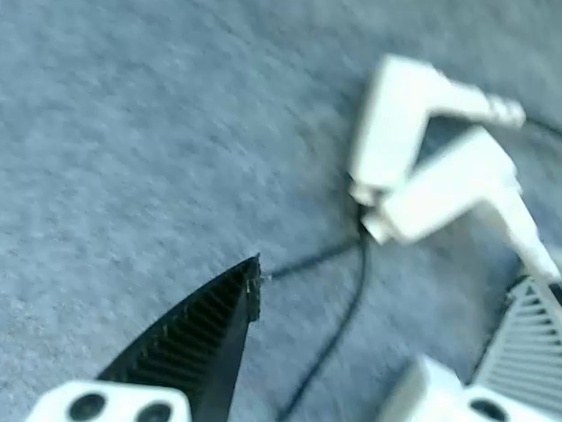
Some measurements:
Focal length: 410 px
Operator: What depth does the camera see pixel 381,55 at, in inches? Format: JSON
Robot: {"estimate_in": 7.1}
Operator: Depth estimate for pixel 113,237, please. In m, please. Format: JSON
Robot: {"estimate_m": 0.204}
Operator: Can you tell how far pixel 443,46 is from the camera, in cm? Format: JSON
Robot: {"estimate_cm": 17.6}
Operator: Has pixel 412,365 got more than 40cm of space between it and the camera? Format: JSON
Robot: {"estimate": false}
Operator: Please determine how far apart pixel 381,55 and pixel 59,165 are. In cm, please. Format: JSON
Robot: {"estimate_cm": 16.3}
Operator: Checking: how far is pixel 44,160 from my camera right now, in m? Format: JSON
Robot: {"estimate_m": 0.204}
